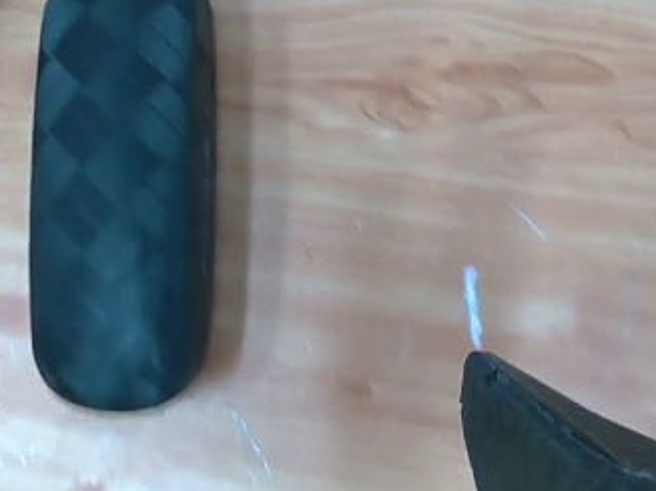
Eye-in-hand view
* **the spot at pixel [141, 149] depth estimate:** 24.8 cm.
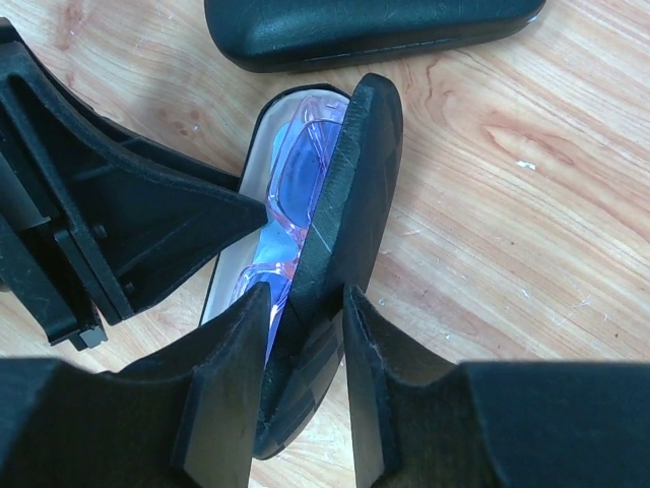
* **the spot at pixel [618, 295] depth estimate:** 20.1 cm.
